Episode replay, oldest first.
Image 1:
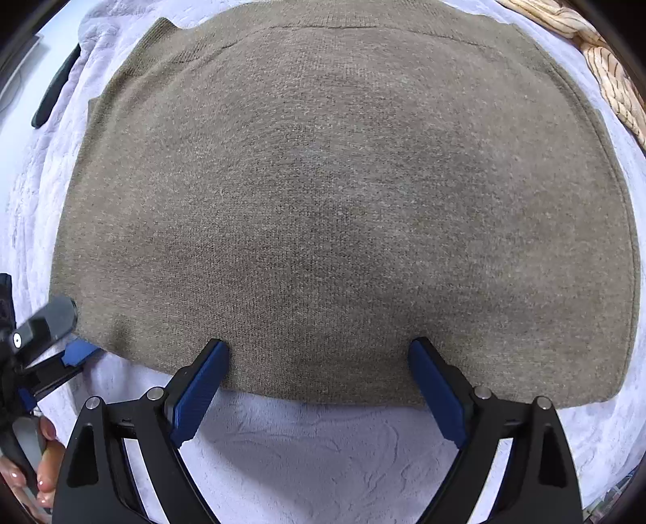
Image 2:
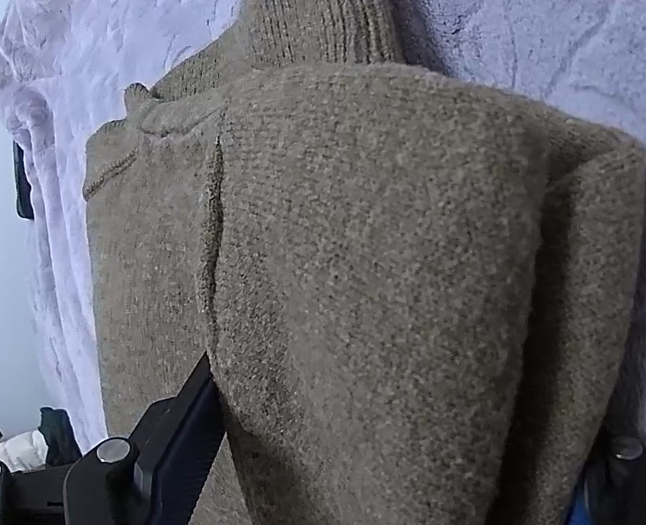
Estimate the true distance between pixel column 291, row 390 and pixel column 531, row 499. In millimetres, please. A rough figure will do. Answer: 52 millimetres
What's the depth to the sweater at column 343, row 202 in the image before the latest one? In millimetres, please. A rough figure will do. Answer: 100 millimetres
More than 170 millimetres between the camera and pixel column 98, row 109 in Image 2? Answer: yes
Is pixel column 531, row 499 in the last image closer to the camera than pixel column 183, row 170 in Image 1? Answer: yes
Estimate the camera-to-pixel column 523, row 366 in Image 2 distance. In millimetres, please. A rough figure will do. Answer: 73 millimetres
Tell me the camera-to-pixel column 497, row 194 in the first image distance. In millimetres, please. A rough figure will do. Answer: 92 millimetres
